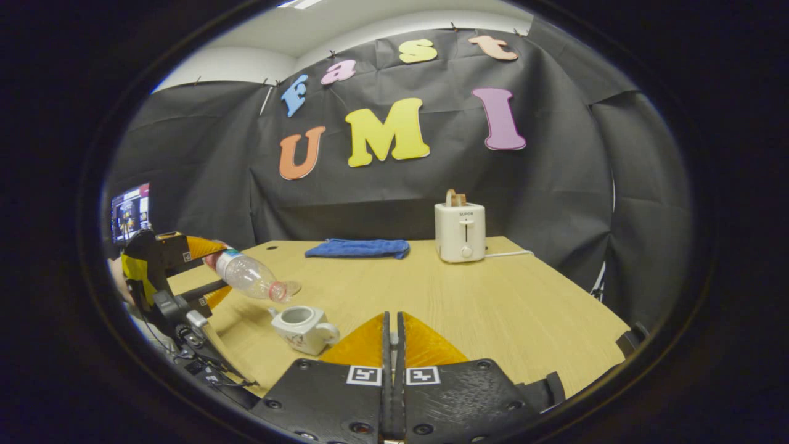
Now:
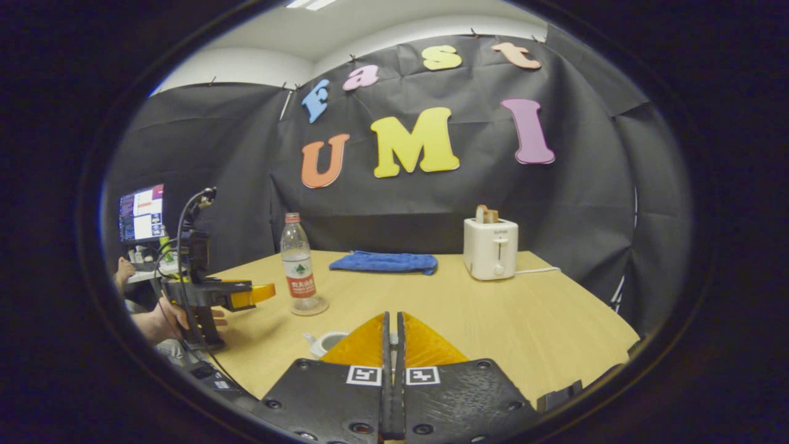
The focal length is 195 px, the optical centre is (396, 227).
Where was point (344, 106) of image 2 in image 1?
[321, 99]
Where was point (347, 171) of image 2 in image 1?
[323, 161]
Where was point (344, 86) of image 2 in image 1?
[322, 81]
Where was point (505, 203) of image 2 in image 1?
[476, 189]
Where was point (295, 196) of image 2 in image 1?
[273, 188]
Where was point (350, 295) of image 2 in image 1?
[322, 278]
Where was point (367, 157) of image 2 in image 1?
[342, 148]
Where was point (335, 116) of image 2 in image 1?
[312, 109]
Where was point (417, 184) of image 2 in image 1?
[389, 172]
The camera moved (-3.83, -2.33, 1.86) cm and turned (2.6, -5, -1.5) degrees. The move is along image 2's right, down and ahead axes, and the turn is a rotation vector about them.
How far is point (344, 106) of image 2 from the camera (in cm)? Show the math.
Match in image 1: (321, 99)
Lens distortion: too large to triangulate
Depth by eye: about 85.9 cm
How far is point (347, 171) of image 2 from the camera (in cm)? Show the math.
Match in image 1: (323, 161)
Lens distortion: too large to triangulate
Depth by eye: about 85.2 cm
